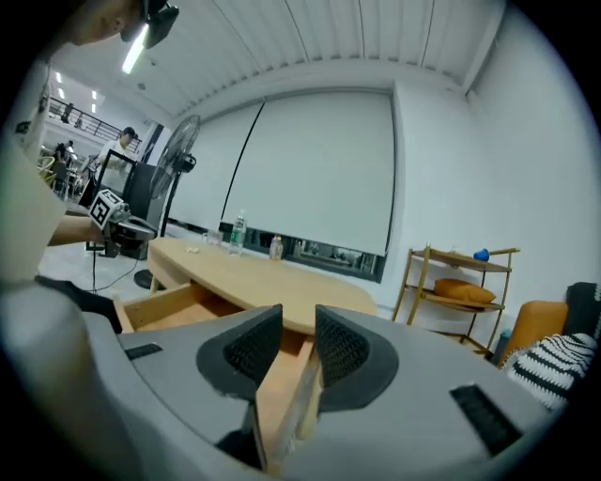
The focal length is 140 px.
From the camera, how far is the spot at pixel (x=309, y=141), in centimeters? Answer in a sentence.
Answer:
The spot at pixel (x=309, y=141) has a depth from the camera of 134.3 centimeters.
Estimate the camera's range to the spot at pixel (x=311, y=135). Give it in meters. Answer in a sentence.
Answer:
The z-distance from the camera to the spot at pixel (x=311, y=135) is 1.343 meters.
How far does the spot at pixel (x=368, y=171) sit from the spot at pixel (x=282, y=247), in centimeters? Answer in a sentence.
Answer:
The 3D distance between the spot at pixel (x=282, y=247) and the spot at pixel (x=368, y=171) comes to 103.7 centimeters.
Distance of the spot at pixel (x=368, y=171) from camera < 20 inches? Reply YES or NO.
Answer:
NO
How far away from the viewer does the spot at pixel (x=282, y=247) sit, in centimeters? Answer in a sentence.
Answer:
The distance from the camera to the spot at pixel (x=282, y=247) is 122.8 centimeters.
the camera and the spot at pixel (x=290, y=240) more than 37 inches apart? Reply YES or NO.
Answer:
YES
